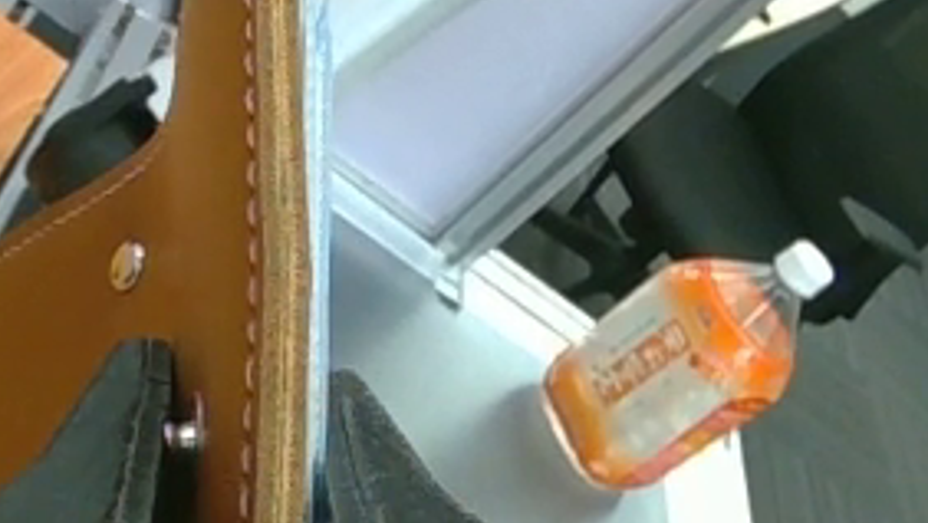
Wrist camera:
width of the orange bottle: 102 mm
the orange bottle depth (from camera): 882 mm
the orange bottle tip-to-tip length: 201 mm
